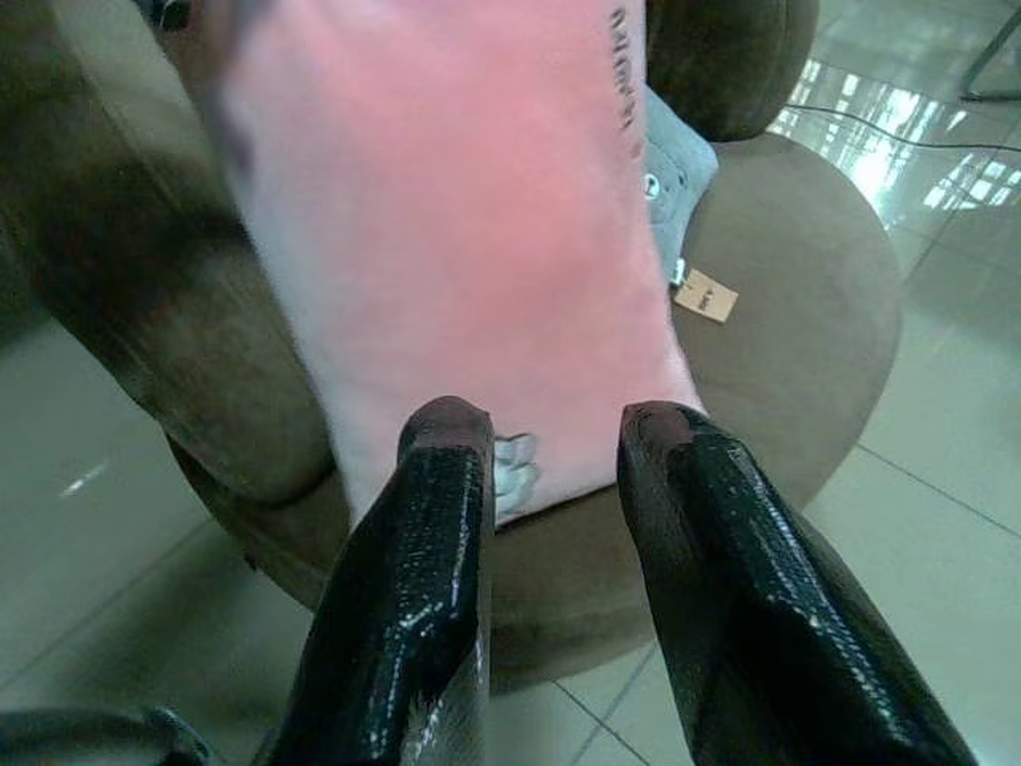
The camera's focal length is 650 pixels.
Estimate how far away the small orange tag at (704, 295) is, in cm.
54.6
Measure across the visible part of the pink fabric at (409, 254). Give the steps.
Actual span ≈ 20.7 cm
Endpoints: (270, 275), (646, 221)
Span in pixels = √((646 − 270)² + (275 − 221)²) = 380 px
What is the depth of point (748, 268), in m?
0.585
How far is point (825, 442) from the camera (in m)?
0.501
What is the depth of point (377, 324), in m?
0.336
